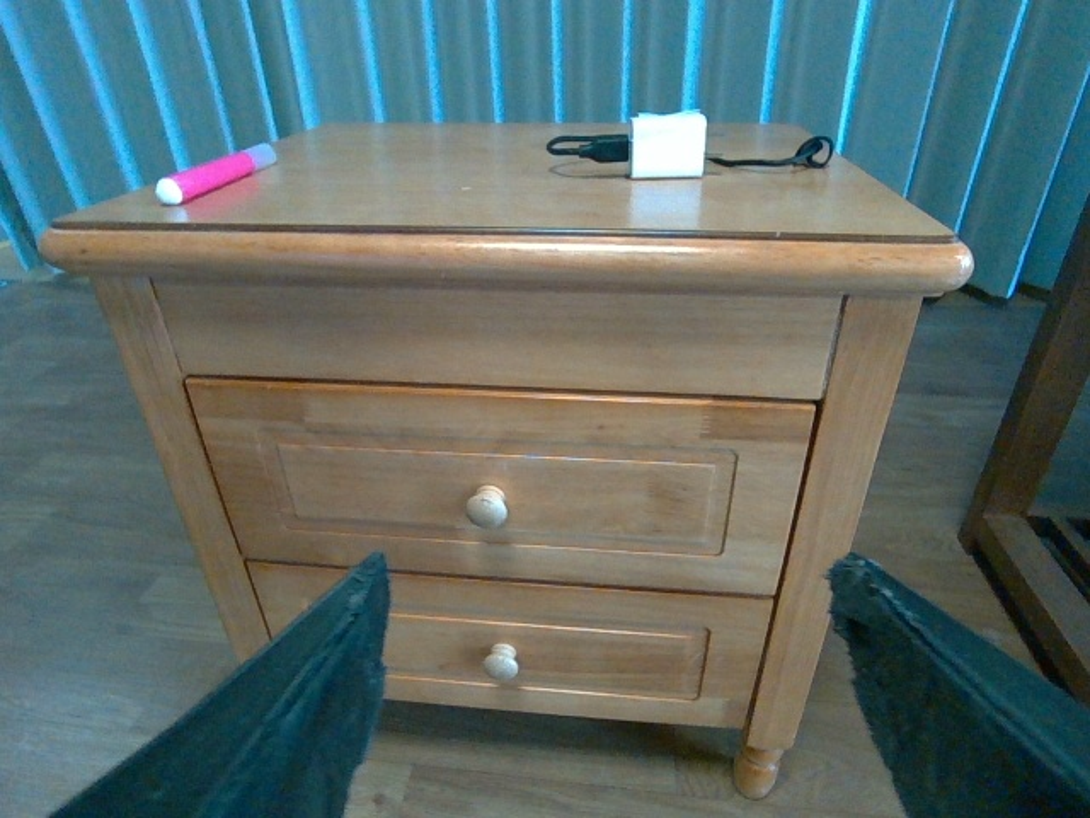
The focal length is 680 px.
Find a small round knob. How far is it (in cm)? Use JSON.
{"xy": [486, 510], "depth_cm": 42.7}
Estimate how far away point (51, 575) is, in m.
0.875
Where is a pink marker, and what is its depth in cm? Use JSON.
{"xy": [213, 174], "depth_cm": 43.8}
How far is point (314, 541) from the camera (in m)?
0.478
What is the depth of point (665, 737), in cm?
64.9
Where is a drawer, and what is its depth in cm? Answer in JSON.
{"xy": [637, 493], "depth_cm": 42.1}
